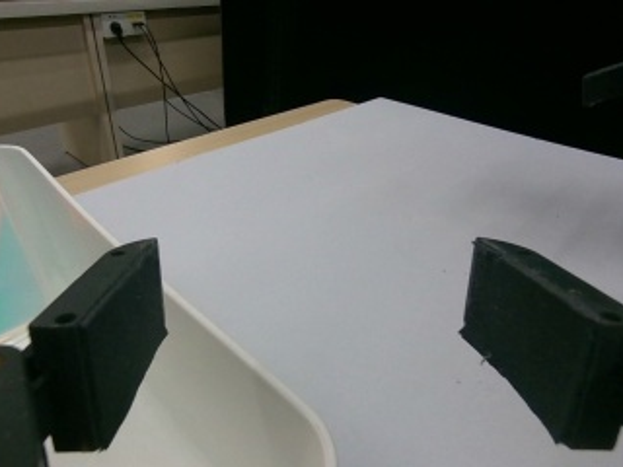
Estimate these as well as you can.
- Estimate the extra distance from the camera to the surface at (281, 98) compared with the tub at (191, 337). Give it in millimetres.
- ~1371 millimeters
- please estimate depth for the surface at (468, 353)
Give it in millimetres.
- ~268 millimeters
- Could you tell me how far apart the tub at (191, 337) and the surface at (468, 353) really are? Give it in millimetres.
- ~185 millimeters
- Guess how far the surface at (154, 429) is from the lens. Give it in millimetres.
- ~203 millimeters
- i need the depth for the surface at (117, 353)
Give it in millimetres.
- ~74 millimeters
